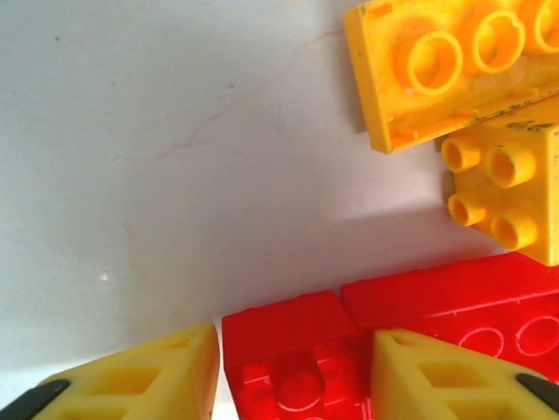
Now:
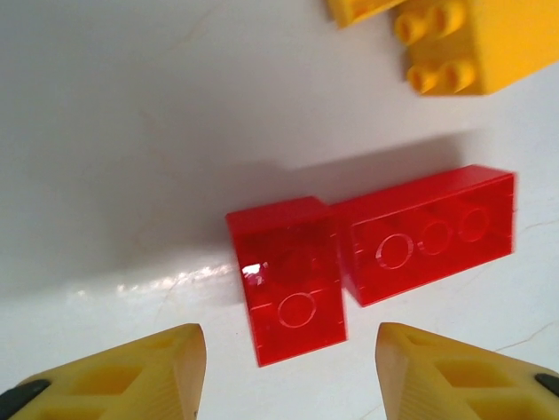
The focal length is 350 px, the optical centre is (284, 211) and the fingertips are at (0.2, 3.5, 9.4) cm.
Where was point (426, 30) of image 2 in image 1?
[479, 161]
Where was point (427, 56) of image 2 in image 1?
[475, 187]
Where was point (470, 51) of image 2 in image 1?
[537, 211]
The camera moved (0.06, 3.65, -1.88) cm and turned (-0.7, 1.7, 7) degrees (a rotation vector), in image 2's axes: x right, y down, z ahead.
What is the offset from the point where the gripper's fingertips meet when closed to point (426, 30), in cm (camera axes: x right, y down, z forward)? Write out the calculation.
Match in image 1: (479, 161)
Lens distortion: small
Without the rotation = (479, 161) rotated by (0.7, -1.7, -7) degrees = (458, 135)
Disparity in y = 135 − 30 = 105 px
Pixels from centre = 135 − 211 = -76 px
Depth = (focal length × move down − pixels from centre × move ahead) ÷ disparity = (350 × 3.65 − (-76) × (-1.88)) ÷ 105 = (1277.5 − 142.88) ÷ 105 = 1134.62 ÷ 105 = 10.8 cm
Right of the camera = (x − centre x) × depth ÷ focal length = (426 − 284) × 10.8 ÷ 350 = 4.4 cm
Down from the camera = (y − centre y) × depth ÷ focal length = (30 − 211) × 10.8 ÷ 350 = -5.6 cm
Offset = (right, down, depth) − fingertips = (4.4, -5.6, 10.8) − (0.2, 3.5, 9.4) = (4.2, -9.1, 1.4) cm
Would closing now pinch that exact spot? no
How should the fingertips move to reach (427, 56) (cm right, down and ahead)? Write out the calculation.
Match in image 1: (475, 187)
Lens distortion: small
Without the rotation = (475, 187) rotated by (0.7, -1.7, -7) degrees = (457, 161)
Disparity in y = 161 − 56 = 105 px
Pixels from centre = 161 − 211 = -50 px
Depth = (focal length × move down − pixels from centre × move ahead) ÷ disparity = (350 × 3.65 − (-50) × (-1.88)) ÷ 105 = (1277.5 − 94) ÷ 105 = 1183.5 ÷ 105 = 11.3 cm
Right of the camera = (x − centre x) × depth ÷ focal length = (427 − 284) × 11.3 ÷ 350 = 4.6 cm
Down from the camera = (y − centre y) × depth ÷ focal length = (56 − 211) × 11.3 ÷ 350 = -5.0 cm
Offset = (right, down, depth) − fingertips = (4.6, -5.0, 11.3) − (0.2, 3.5, 9.4) = (4.4, -8.5, 1.9) cm
Would closing now pinch that exact spot? no
